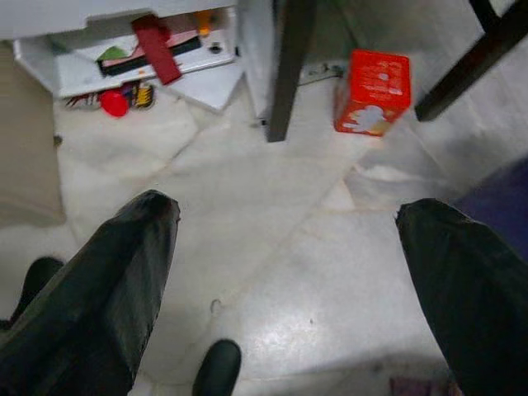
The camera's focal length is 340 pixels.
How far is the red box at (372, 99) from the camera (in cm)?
68.8
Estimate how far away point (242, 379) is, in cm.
59.5
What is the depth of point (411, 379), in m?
0.593
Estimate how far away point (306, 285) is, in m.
0.651
